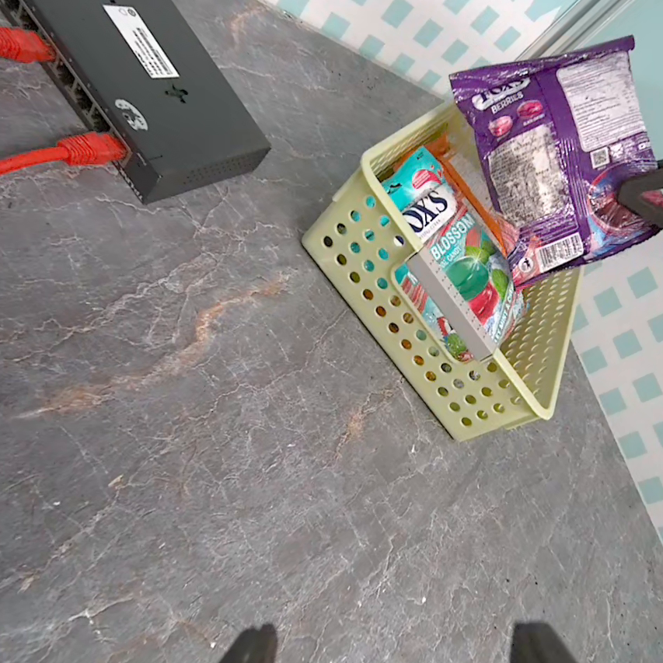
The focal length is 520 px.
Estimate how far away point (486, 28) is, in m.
0.678
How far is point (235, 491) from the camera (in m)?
0.269
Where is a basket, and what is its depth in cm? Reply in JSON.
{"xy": [496, 392], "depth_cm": 37.0}
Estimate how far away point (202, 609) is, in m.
0.235
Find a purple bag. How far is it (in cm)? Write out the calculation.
Position in the image: (553, 110)
Endpoints: (487, 179), (650, 145)
Apparent span = √((650 - 487)² + (179 - 145)²) = 167 px
Physical span ≈ 11.9 cm
Distance = focal length × physical span / apparent span = 520 × 11.9 / 167 = 37.1 cm
